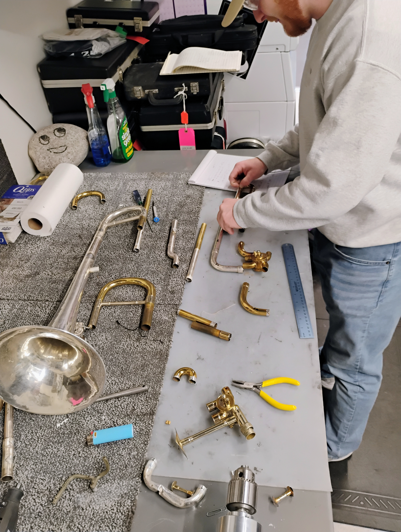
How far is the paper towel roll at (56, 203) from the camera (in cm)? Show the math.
Edge pixels: (72, 164), (30, 234)
Real size ≈ 25.0 cm
Apparent size = √((72 − 30)² + (234 − 164)²) = 82 px
Focal length ≈ 430 px
Distance = focal length × real size / apparent size = 430 × 25.0 / 82 = 131.1 cm
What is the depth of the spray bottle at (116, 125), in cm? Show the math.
Edge pixels: (108, 78), (124, 161)
Real size ≈ 29.9 cm
Apparent size = √((124 − 108)² + (161 − 78)²) = 85 px
Distance = focal length × real size / apparent size = 430 × 29.9 / 85 = 151.3 cm
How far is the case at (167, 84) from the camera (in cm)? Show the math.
Edge pixels: (123, 77), (222, 74)
Real size ≈ 37.3 cm
Apparent size = √((222 − 123)² + (77 − 74)²) = 99 px
Distance = focal length × real size / apparent size = 430 × 37.3 / 99 = 162.0 cm
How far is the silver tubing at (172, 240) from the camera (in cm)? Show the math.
Edge pixels: (172, 220), (173, 268)
Real size ≈ 13.0 cm
Apparent size = √((173 − 172)² + (268 − 220)²) = 48 px
Distance = focal length × real size / apparent size = 430 × 13.0 / 48 = 116.5 cm
